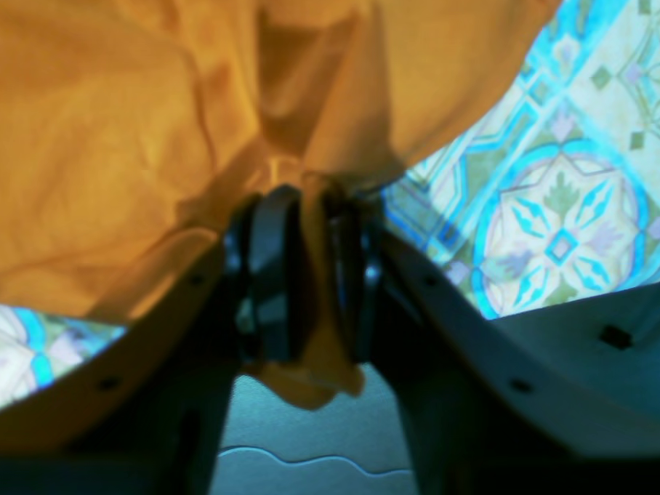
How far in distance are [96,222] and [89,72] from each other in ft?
0.139

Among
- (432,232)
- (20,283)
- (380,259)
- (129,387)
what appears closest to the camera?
(129,387)

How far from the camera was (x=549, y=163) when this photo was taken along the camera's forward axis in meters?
0.166

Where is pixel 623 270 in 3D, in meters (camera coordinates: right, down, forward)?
(0.132, 0.010, 0.186)

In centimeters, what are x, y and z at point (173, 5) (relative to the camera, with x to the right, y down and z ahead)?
(-4.4, -6.8, 11.0)

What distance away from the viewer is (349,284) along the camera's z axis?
9.4 centimetres

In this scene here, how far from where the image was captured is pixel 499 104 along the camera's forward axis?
15.4 centimetres

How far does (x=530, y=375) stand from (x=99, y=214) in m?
0.115

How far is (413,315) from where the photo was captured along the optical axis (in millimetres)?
77

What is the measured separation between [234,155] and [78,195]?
0.046 m

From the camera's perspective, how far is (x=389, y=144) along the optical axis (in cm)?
12.8

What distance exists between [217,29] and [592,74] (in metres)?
0.145

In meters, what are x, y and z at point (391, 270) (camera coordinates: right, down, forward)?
(0.013, 0.005, 0.088)

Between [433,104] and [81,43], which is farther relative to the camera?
[433,104]

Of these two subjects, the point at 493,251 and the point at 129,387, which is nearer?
the point at 129,387

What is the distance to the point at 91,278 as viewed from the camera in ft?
0.380

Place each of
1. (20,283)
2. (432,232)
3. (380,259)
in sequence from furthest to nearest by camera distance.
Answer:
(432,232)
(20,283)
(380,259)

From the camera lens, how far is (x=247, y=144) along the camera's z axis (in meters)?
0.121

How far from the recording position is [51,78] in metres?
0.106

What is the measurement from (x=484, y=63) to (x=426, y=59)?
22mm

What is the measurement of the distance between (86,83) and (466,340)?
0.118 meters

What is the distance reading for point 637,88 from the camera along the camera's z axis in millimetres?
169

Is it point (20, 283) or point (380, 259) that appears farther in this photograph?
point (20, 283)
